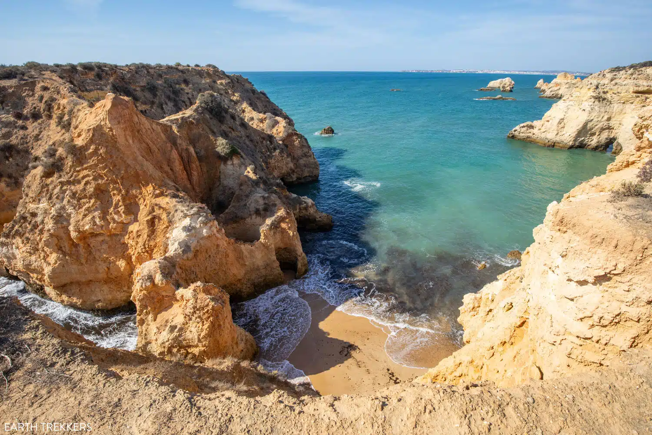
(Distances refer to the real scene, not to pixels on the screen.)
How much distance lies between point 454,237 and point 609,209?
14921 mm

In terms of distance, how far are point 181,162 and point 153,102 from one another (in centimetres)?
1634

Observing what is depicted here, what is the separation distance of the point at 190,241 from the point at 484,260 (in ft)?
56.4

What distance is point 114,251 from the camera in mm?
14547

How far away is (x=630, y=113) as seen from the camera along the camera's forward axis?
3759cm

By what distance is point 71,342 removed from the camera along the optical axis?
955 cm

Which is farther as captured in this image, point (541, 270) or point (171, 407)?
point (541, 270)

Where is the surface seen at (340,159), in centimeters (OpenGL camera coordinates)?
(195, 755, -4112)

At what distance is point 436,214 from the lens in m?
26.0

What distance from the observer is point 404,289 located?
58.5 feet

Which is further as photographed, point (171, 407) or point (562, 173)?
point (562, 173)

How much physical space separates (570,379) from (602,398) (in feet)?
2.02

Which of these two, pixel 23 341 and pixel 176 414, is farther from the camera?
pixel 23 341

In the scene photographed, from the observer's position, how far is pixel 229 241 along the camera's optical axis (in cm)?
1562

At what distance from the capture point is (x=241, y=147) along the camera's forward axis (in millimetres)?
22734

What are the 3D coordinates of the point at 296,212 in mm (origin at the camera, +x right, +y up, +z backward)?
(-2122, 362, -22875)

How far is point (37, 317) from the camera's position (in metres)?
10.1

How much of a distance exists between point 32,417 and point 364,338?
37.0 feet

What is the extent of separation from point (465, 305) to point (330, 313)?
6.35 m

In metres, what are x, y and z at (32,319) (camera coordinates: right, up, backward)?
(-9.15, -3.19, -9.87)

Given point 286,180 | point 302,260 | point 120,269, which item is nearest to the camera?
point 120,269

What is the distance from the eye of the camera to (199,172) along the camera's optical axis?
19.2 m

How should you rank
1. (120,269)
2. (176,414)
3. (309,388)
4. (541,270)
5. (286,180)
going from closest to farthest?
(176,414) → (541,270) → (309,388) → (120,269) → (286,180)
